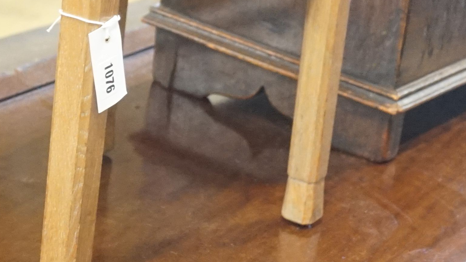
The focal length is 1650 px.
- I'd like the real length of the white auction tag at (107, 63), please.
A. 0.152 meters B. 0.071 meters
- B. 0.071 meters
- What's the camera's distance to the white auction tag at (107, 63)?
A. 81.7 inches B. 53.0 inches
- B. 53.0 inches
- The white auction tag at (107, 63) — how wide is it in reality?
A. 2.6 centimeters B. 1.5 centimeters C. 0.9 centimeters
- A. 2.6 centimeters
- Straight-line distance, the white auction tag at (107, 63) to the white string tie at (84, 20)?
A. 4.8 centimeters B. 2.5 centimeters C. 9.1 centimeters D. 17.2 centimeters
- A. 4.8 centimeters
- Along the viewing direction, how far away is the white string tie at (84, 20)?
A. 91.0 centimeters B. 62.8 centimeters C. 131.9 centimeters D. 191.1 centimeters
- C. 131.9 centimeters
